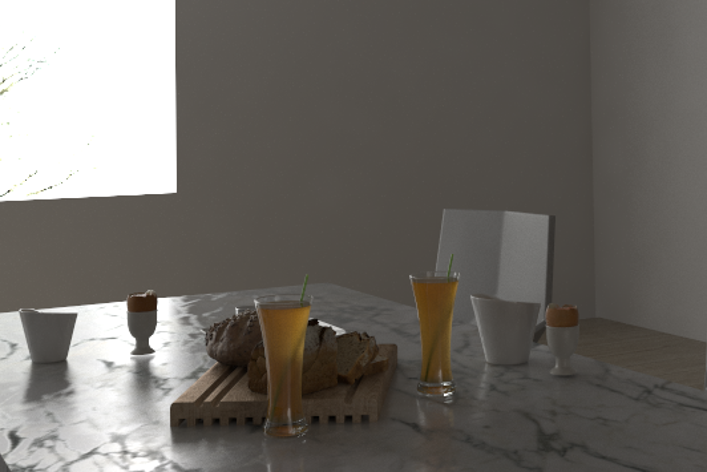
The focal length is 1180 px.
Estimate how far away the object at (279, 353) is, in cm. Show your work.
Endpoints: (281, 296), (291, 436)
Real span ≈ 17.1 cm
Span in the image = √((291 - 281)² + (436 - 296)²) = 140 px
Depth = focal length × real span / span in the image = 1180 × 17.1 / 140 = 144.1 cm
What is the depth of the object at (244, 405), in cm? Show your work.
Endpoints: (171, 404), (392, 380)
Real span ≈ 31.5 cm
Span in the image = √((392 - 171)² + (404 - 380)²) = 222 px
Depth = focal length × real span / span in the image = 1180 × 31.5 / 222 = 167.4 cm
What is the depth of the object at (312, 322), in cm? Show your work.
Endpoints: (217, 323), (347, 332)
Real span ≈ 22.9 cm
Span in the image = √((347 - 217)² + (332 - 323)²) = 130 px
Depth = focal length × real span / span in the image = 1180 × 22.9 / 130 = 207.9 cm
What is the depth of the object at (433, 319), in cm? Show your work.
Endpoints: (433, 274), (442, 401)
Real span ≈ 17.7 cm
Span in the image = √((442 - 433)² + (401 - 274)²) = 127 px
Depth = focal length × real span / span in the image = 1180 × 17.7 / 127 = 164.5 cm
